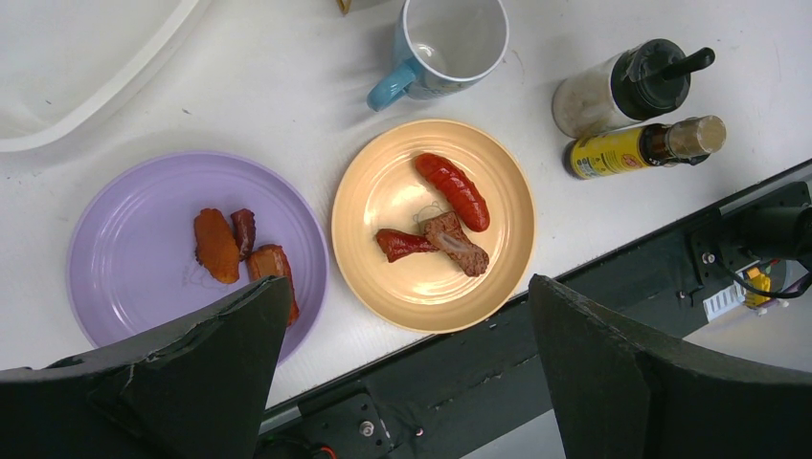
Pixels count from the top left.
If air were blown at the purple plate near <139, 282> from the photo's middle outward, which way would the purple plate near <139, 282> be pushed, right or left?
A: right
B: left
B
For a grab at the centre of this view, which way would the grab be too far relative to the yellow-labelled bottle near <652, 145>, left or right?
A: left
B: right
A
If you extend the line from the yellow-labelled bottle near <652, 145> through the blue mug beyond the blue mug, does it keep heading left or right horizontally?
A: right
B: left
B
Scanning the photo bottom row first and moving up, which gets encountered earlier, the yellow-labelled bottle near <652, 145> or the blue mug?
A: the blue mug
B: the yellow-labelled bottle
B
